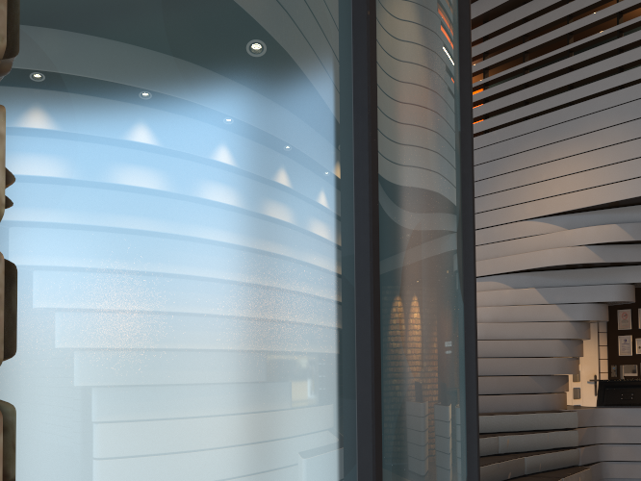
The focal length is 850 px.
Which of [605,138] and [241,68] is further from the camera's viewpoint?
[605,138]

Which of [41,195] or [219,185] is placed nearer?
[41,195]

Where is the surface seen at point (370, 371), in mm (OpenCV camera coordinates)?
(66, 176, 1122)

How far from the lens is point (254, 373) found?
0.98 m

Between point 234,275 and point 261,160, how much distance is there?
0.48ft

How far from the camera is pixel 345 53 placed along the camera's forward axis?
1.18 metres

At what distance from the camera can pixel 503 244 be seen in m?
9.11

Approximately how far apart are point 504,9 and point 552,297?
3.22 m

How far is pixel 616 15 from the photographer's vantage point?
8322mm

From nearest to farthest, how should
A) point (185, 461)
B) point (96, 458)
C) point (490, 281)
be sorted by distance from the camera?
point (96, 458) < point (185, 461) < point (490, 281)

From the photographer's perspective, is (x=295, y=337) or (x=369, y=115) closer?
(x=295, y=337)

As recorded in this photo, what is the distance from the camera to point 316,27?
1135mm

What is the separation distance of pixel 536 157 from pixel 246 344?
8.25 meters

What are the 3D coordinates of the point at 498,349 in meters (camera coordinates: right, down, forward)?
(1.77, 1.09, 8.38)

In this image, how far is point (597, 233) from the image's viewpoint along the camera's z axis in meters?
8.16

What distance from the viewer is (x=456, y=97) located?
170cm

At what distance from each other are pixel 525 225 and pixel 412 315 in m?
7.85

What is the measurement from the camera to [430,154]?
1434 mm

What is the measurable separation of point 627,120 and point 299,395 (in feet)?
24.9

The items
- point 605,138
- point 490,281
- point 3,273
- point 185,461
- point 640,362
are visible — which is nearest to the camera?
point 3,273

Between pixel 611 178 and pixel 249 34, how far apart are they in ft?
24.8

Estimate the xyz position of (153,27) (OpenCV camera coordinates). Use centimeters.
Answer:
(-18, -22, 93)

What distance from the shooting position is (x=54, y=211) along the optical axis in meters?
0.83
